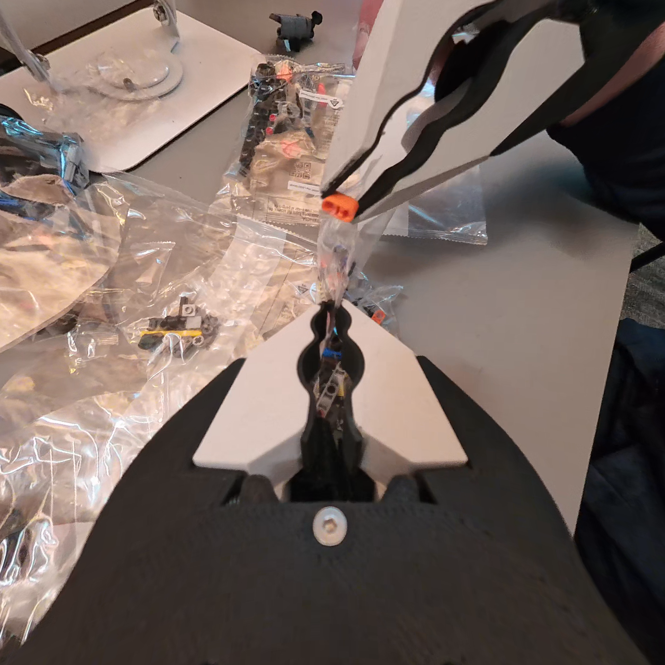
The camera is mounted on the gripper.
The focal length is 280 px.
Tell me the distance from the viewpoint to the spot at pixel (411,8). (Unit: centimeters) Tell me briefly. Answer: The spot at pixel (411,8) has a depth from the camera of 8.8 cm.
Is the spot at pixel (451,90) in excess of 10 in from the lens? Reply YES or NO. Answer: NO
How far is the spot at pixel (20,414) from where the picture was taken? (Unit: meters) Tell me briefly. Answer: From the viewpoint of this photo, the spot at pixel (20,414) is 0.152 m away.
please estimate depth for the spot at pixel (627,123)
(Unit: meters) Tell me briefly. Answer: In this image, the depth of the spot at pixel (627,123) is roughly 0.198 m.
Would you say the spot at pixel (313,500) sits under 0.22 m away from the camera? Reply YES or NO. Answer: YES
